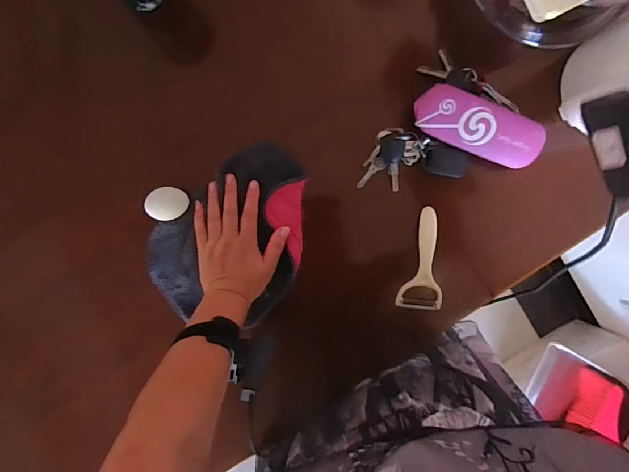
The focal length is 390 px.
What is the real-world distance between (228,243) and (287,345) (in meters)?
0.180

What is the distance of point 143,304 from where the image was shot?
54.1cm

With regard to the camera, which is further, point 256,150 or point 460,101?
point 256,150

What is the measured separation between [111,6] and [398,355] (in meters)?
0.616

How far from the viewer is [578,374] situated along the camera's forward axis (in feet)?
3.464

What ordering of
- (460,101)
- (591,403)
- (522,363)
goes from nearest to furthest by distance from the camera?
1. (460,101)
2. (591,403)
3. (522,363)

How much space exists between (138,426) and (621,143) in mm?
396

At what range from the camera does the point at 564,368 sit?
106.5 centimetres

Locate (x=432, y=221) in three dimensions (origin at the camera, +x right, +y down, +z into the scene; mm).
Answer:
(153, -19, 501)

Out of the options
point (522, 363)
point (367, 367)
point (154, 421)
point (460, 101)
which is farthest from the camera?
point (522, 363)

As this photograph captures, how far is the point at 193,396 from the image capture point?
1.109 ft

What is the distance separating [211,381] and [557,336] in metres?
1.235

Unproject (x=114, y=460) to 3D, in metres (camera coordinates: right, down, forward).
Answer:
(-0.142, 0.160, 0.275)

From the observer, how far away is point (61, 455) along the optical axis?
574 millimetres

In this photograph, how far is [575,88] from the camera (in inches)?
19.21

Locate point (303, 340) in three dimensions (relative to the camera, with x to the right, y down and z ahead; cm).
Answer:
(-1.6, 15.3, 56.3)

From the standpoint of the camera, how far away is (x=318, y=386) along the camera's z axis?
54.3cm

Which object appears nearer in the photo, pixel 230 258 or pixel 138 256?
pixel 230 258

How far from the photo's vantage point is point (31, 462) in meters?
0.564

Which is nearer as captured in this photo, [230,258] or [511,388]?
[230,258]

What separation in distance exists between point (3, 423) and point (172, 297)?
30.0cm

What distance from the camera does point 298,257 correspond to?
19.89 inches

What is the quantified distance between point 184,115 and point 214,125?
0.190ft
